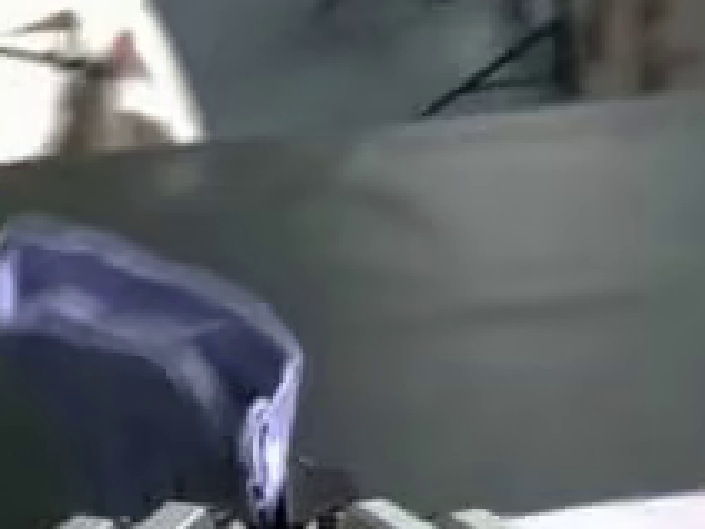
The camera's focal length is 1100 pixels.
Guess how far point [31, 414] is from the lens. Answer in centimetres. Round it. 43 cm.
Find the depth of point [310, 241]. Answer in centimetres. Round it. Its depth is about 53 cm.
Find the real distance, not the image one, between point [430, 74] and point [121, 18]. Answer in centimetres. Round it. Best guess: 194 cm.
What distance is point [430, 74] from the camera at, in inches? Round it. About 112 in.
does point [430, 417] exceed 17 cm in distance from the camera Yes
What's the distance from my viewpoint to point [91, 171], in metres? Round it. Somewhere near 0.62 m.
